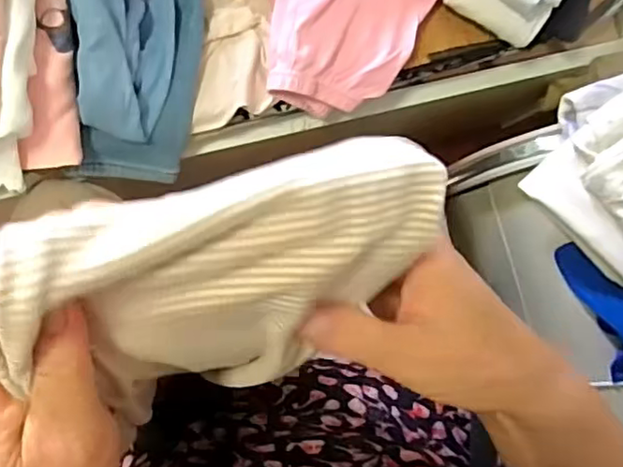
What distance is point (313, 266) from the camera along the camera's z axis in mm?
220

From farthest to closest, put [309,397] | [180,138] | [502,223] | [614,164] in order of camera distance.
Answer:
[502,223]
[180,138]
[614,164]
[309,397]

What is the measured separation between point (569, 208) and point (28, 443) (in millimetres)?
541

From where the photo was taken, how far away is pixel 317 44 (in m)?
0.629

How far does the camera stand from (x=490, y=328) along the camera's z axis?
0.270m

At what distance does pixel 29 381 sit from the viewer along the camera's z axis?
0.195 meters

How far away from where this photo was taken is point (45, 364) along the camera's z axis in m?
0.194

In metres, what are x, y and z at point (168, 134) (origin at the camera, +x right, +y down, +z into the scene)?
(-0.152, -0.104, 0.641)

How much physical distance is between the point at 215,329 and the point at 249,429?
139mm

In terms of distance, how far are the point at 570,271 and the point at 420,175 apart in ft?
1.648

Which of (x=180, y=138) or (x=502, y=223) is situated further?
(x=502, y=223)

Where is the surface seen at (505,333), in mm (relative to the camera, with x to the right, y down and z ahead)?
(79, 42, 270)

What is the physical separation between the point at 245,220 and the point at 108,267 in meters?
0.046

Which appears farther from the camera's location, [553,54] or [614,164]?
[553,54]

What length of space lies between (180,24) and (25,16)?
157 mm

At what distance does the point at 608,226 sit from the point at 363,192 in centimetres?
46.3

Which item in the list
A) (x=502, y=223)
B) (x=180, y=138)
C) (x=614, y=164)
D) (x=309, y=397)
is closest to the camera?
(x=309, y=397)

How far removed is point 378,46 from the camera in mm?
659

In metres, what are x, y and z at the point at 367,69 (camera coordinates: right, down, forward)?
(0.055, -0.170, 0.660)

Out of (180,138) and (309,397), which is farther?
(180,138)

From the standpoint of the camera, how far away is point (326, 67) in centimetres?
64.6

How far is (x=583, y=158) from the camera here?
59.8 centimetres

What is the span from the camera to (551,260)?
2.252 feet
